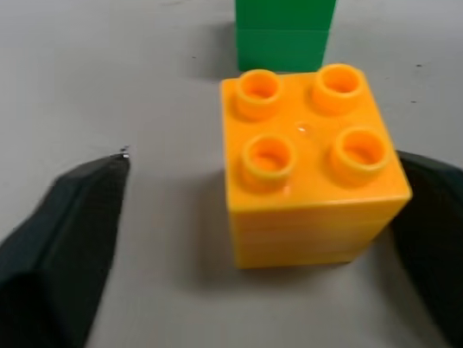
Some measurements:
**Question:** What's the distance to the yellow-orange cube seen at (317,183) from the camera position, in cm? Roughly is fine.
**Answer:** 6

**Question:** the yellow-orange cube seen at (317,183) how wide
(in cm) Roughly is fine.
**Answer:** 3

